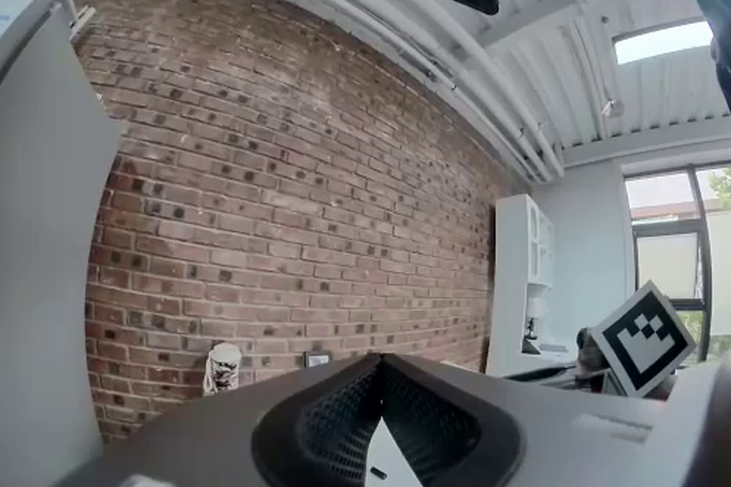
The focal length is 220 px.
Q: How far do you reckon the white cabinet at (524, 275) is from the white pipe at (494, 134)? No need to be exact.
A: 49 in
